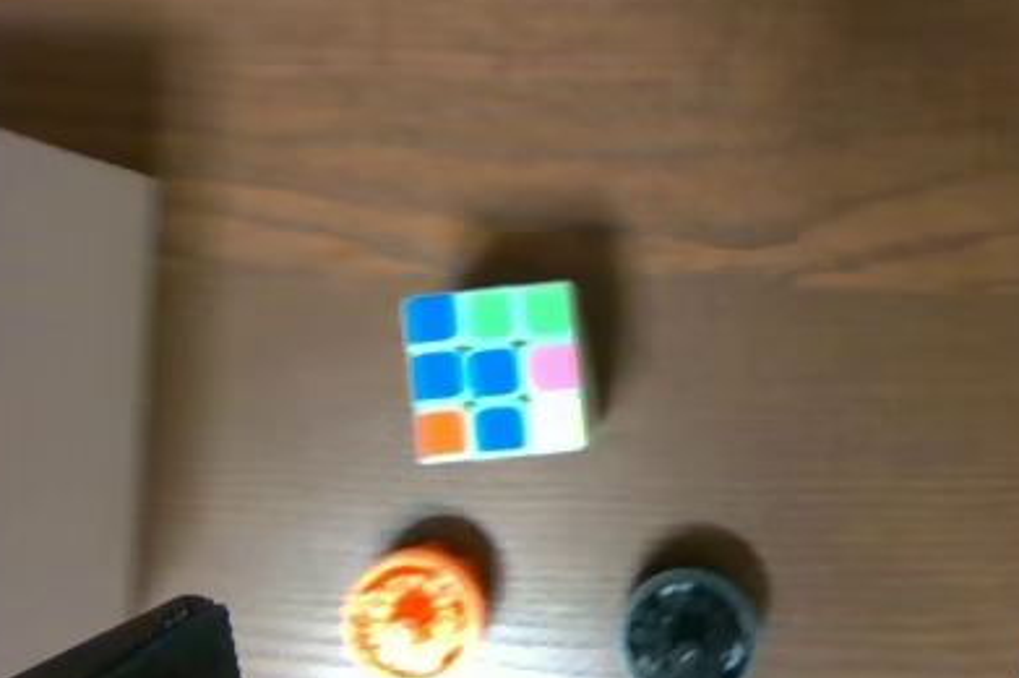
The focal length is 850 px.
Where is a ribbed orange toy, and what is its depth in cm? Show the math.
Pixel: (413, 606)
Opposite edges: (366, 664), (464, 566)
Span in pixels = sqrt((464 - 366)^2 + (664 - 566)^2) = 139 px
True span: about 5.1 cm
Distance = focal length * true span / span in pixels = 850 * 5.1 / 139 = 31.2 cm
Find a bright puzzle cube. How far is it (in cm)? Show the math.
Pixel: (493, 350)
Opposite edges: (411, 381), (582, 364)
Span in pixels = sqrt((582 - 411)^2 + (381 - 364)^2) = 172 px
True span: about 5.7 cm
Distance = focal length * true span / span in pixels = 850 * 5.7 / 172 = 28.2 cm
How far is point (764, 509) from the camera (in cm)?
33.2
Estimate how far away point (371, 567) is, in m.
0.34
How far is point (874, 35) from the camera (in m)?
0.33
